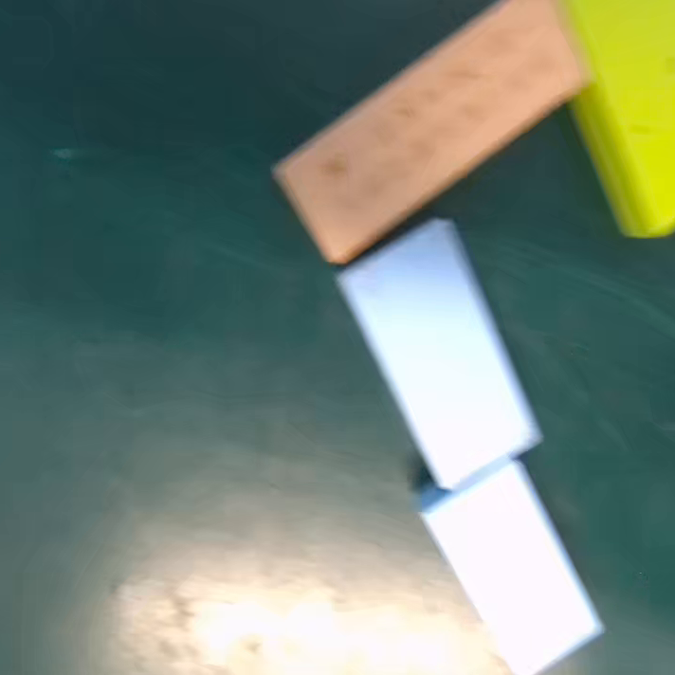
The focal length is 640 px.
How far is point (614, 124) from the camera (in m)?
0.157
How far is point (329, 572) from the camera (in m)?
0.186
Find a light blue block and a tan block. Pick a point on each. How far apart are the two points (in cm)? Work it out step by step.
Light blue block: at (410, 287), depth ≈ 15.8 cm
Tan block: at (504, 70), depth ≈ 15.0 cm
Gap across the image ≈ 5.2 cm
Depth gap = 15.8 − 15.0 = 0.8 cm
Distance = √(gap across the image² + depth gap²) = √(5.2² + 0.8²) = 5.3 cm
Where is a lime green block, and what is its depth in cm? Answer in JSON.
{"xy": [656, 109], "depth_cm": 15.8}
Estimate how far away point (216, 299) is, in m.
0.163
